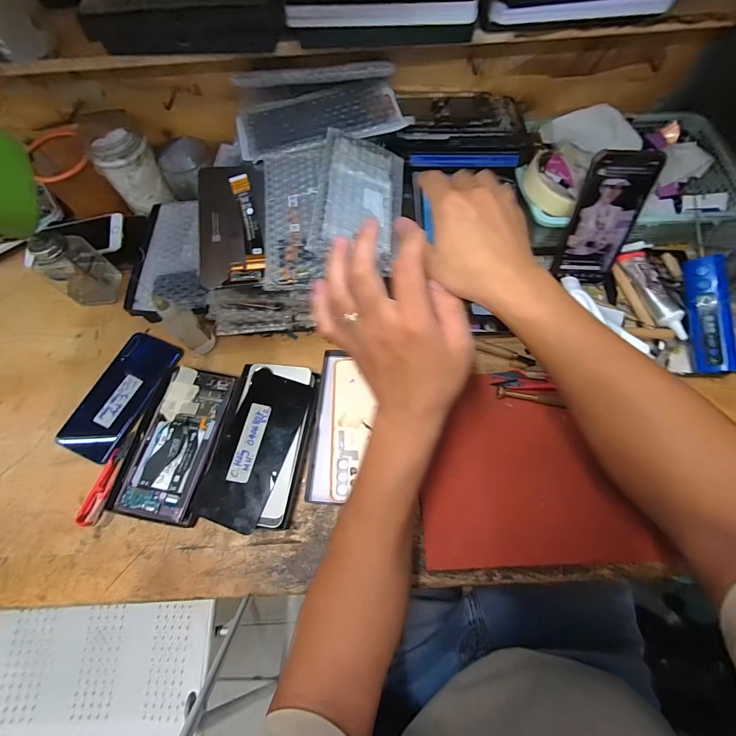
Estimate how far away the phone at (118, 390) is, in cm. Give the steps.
Edge pixels: (162, 340), (76, 455)
Real span across the view ≈ 17.5 cm
Span in pixels = √((162 - 76)² + (455 - 340)²) = 144 px
Focal length ≈ 350 px
Depth = focal length · real span / span in pixels = 350 · 17.5 / 144 = 42.5 cm
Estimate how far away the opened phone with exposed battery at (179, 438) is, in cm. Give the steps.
Edge pixels: (195, 368), (149, 521)
Real span across the view ≈ 17.9 cm
Span in pixels = √((195 - 149)² + (521 - 368)²) = 160 px
Depth = focal length · real span / span in pixels = 350 · 17.9 / 160 = 39.2 cm
